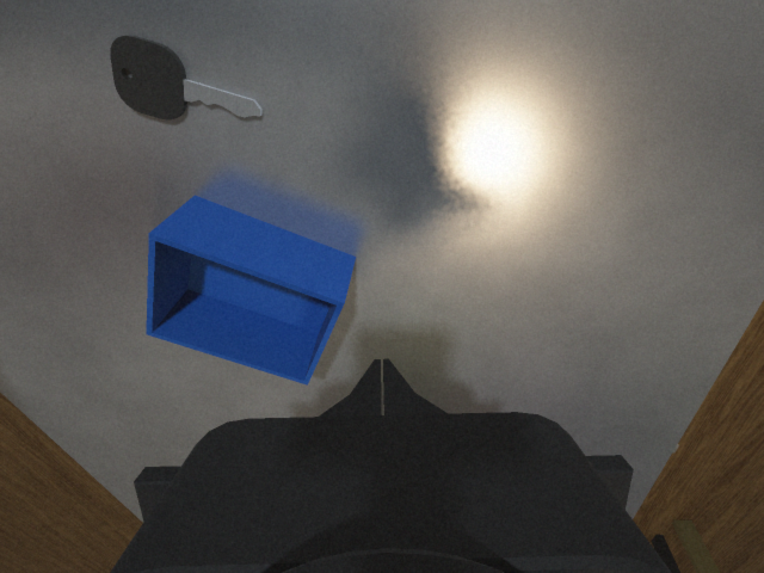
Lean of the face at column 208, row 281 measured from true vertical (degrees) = 90
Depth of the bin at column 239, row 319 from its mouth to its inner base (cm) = 3.5
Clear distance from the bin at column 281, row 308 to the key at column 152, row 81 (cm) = 3.4
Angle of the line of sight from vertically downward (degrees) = 36
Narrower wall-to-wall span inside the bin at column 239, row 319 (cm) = 5.5
